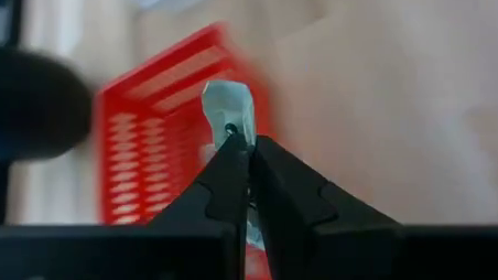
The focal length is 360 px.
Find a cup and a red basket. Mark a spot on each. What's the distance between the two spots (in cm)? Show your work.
Cup: at (14, 107), depth ≈ 27.6 cm
Red basket: at (152, 124), depth ≈ 27.1 cm
Offset in the image plane ≈ 10.9 cm
Depth offset = 27.6 - 27.1 = 0.5 cm
Distance = √(offset in the image plane² + depth offset²) = √(10.9² + 0.5²) = 10.9 cm
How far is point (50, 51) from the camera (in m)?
0.436
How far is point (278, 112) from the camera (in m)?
0.226
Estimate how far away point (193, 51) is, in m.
0.214
